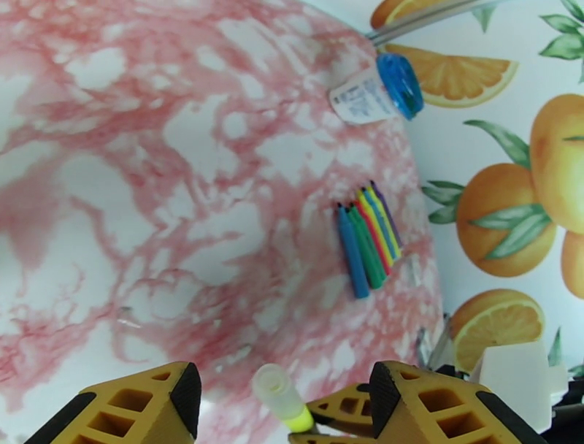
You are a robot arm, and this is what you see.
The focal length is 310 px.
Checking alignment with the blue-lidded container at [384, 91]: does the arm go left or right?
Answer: right
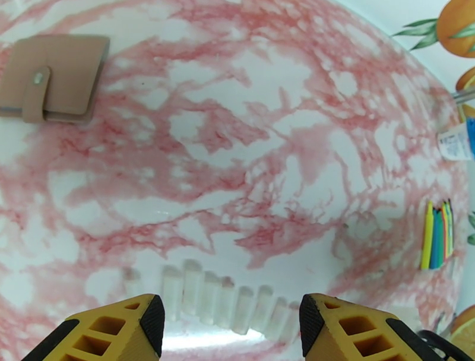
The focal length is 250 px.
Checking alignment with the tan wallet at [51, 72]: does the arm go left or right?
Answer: left
